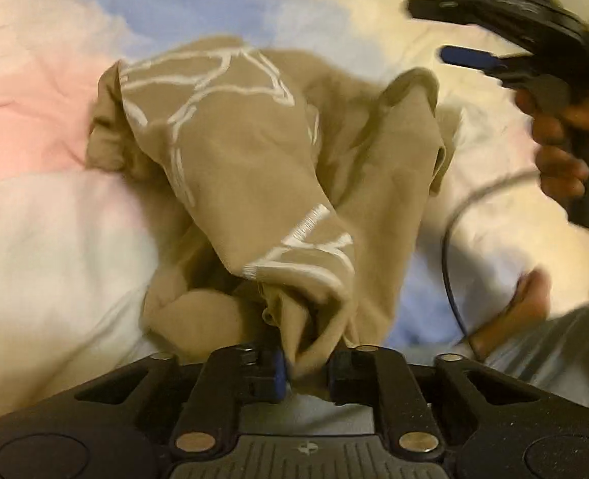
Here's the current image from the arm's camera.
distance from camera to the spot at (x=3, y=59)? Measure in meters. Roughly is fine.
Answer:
0.23 meters
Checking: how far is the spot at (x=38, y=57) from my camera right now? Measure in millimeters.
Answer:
255 millimeters
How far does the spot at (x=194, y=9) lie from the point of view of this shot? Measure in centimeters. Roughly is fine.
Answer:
36 centimeters
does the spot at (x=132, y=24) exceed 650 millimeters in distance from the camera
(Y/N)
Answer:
N
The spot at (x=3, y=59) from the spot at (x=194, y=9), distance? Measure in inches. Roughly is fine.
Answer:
8 inches
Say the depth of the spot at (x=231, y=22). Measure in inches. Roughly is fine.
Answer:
15 inches
